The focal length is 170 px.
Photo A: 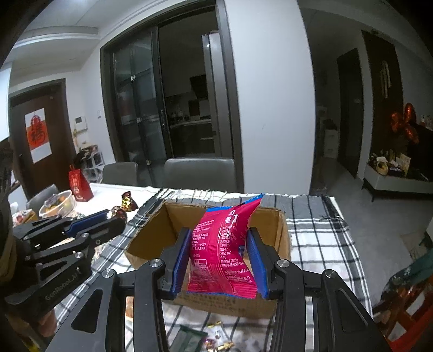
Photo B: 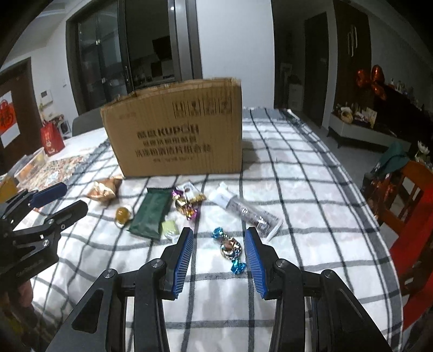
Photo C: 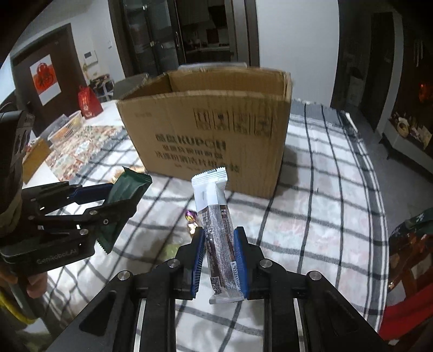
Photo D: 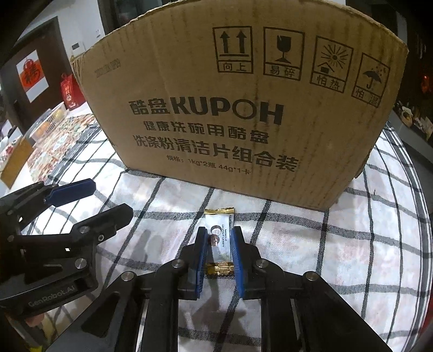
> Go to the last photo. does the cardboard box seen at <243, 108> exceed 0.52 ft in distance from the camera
No
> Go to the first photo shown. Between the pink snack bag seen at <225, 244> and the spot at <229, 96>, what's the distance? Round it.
I get 4 ft.
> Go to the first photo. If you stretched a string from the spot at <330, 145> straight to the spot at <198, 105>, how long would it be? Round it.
10 ft
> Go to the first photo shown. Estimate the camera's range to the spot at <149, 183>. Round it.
About 7 ft.
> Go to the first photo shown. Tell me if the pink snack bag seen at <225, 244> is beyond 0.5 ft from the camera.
No
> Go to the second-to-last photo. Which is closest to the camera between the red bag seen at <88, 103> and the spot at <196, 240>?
That would be the spot at <196, 240>.
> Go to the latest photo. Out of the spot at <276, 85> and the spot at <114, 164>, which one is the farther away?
Probably the spot at <114, 164>.
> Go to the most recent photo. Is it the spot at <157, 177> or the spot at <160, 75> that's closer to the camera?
The spot at <160, 75>.
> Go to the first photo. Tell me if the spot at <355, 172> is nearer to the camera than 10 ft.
Yes
